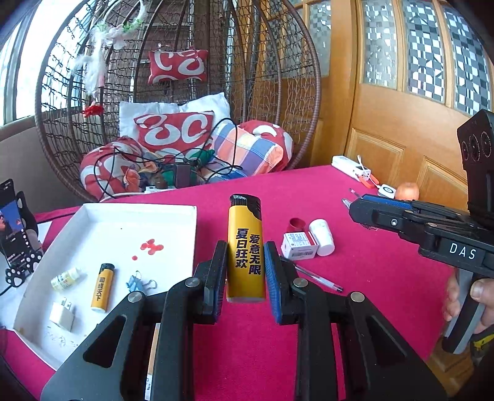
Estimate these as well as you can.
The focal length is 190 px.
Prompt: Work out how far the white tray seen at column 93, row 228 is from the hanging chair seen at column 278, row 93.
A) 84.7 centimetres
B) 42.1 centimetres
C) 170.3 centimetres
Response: A

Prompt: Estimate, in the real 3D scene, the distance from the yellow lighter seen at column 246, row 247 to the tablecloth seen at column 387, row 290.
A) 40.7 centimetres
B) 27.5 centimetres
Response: B

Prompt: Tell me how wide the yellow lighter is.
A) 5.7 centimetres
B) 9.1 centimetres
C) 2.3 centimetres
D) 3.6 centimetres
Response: C

